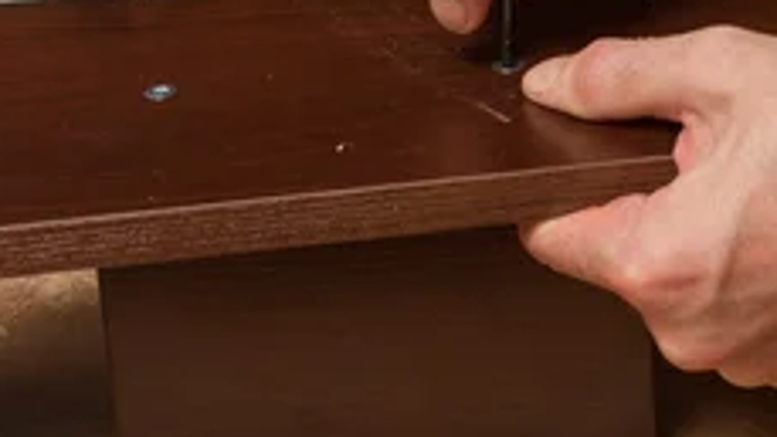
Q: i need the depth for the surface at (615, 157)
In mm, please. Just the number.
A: 918
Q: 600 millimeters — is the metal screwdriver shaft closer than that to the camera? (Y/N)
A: N
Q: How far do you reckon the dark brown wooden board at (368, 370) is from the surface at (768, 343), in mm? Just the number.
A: 115
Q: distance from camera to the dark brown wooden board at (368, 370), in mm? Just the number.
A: 975
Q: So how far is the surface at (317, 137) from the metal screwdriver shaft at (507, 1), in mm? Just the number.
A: 78
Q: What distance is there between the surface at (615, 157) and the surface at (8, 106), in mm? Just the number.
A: 162
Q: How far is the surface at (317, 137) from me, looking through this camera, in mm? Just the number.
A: 929
